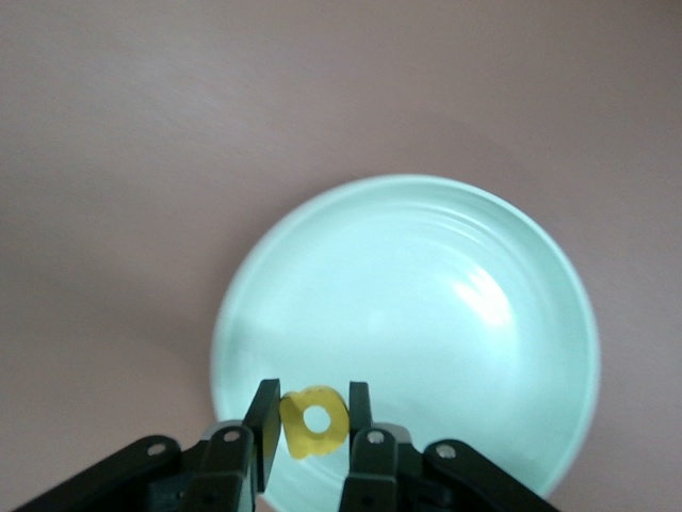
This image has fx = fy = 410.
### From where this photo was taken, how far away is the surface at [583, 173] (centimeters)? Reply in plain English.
Relative to the camera, the surface at [583, 173] sits at a depth of 24.2 centimetres.

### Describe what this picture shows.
A black gripper holds a small yellow piece with a round hole over a pale green plate on a plain brownish surface.

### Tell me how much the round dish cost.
The photo can't show what the dish cost.

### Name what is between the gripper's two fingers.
A yellow piece with a hole

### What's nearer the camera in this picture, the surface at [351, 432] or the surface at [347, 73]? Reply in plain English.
Weighing the surface at [351, 432] against the surface at [347, 73] for camera distance, the nearer is the surface at [351, 432].

